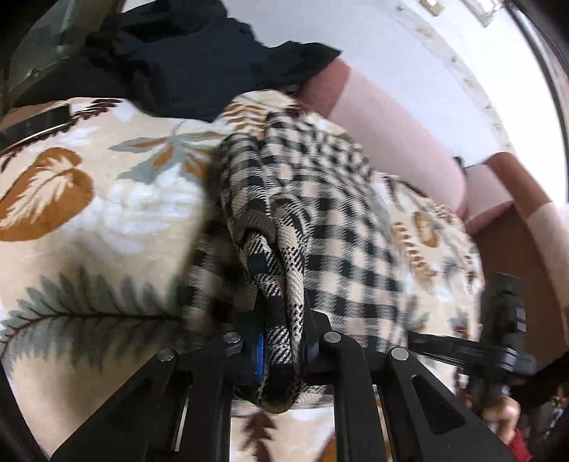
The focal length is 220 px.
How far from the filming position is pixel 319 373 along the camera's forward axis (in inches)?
2.48

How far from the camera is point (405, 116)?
0.52 meters

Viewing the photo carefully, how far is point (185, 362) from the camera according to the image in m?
0.06

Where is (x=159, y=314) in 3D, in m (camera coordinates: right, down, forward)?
(-0.086, 0.052, 0.127)

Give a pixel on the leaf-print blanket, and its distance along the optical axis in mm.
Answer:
(107, 199), 147 mm

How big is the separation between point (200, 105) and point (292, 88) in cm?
33.1

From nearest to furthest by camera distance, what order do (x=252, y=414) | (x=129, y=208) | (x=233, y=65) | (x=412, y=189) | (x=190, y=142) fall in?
(x=252, y=414)
(x=129, y=208)
(x=190, y=142)
(x=233, y=65)
(x=412, y=189)

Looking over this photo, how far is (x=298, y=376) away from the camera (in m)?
0.07

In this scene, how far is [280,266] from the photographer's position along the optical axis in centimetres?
10.8

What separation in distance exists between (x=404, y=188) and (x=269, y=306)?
2.084 feet

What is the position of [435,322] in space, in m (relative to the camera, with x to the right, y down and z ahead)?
(0.275, 0.152, 0.305)

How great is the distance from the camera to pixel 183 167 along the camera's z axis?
7.77 inches

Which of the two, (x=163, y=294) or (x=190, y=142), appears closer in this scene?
(x=163, y=294)

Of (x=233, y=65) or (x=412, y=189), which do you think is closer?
(x=233, y=65)

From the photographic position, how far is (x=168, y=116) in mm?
248

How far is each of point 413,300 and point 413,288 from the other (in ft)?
0.08

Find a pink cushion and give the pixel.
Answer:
(402,142)

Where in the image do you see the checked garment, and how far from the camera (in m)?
(320, 199), 0.187 m

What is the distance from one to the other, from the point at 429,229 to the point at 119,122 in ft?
2.38

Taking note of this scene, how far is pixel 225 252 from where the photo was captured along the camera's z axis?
16.5 cm
